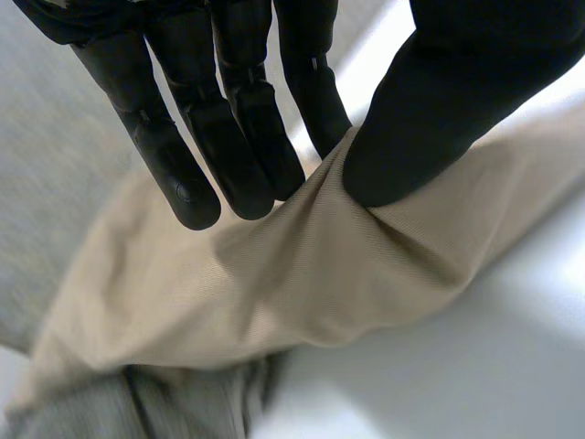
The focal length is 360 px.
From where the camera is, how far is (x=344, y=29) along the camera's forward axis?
1.942 feet

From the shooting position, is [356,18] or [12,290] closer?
[12,290]

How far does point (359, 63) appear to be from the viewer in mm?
530

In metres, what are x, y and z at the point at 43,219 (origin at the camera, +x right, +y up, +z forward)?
(-0.325, 0.005, 0.463)

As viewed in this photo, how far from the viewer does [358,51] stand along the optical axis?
1.893 ft

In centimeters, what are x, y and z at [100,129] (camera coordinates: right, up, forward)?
(-25.7, 12.4, 47.4)

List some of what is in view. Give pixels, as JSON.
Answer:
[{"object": "beige garment", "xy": [273, 292]}]

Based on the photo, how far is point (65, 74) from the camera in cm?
45.1

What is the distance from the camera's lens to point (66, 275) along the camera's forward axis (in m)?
0.482

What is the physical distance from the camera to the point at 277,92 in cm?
56.2

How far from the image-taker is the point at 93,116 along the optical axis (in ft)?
1.540

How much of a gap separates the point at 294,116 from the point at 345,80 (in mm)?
96

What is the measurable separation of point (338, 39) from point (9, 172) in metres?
0.512

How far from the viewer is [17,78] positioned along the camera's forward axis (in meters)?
0.433

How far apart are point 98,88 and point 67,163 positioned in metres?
0.106

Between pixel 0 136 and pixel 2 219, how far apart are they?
101 mm

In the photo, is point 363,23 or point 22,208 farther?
point 363,23

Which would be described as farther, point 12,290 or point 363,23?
point 363,23
